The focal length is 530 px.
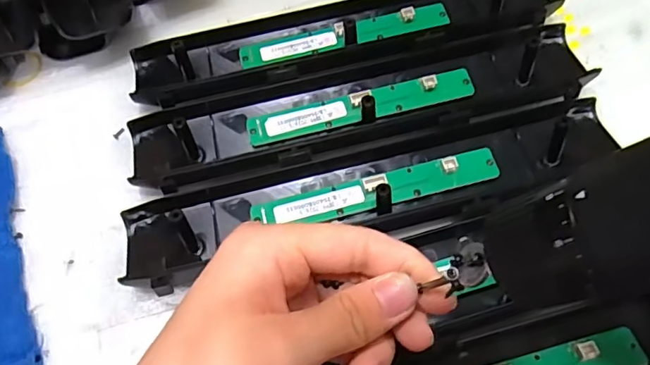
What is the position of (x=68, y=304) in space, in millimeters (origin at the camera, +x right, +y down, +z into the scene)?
(-137, 65, 283)

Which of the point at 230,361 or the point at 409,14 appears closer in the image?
the point at 230,361

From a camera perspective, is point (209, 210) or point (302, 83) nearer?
point (209, 210)

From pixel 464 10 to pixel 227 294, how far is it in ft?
0.862

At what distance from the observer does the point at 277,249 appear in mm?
190

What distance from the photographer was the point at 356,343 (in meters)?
0.186

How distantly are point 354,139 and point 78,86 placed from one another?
19.1cm

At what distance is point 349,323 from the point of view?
185 millimetres

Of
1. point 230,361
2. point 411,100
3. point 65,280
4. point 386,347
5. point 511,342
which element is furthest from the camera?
point 411,100

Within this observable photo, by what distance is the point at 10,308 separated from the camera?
280mm

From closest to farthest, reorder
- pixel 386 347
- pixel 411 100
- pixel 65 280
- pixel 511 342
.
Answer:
pixel 386 347, pixel 511 342, pixel 65 280, pixel 411 100

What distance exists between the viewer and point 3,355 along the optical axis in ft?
0.881

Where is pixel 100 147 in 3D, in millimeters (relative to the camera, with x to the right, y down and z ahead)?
(-138, -22, 326)

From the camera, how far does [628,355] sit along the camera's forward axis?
24.8 cm

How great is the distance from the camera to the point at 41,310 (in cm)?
28.2

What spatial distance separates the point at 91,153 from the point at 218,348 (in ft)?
0.667

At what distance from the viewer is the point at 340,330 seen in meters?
0.182

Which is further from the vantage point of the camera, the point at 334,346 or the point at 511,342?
the point at 511,342

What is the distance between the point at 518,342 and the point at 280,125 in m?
0.175

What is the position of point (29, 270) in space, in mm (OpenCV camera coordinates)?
(-163, 49, 291)

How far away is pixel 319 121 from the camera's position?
0.318 metres

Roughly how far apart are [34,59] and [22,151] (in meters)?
0.076

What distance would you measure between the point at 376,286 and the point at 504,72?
0.198m
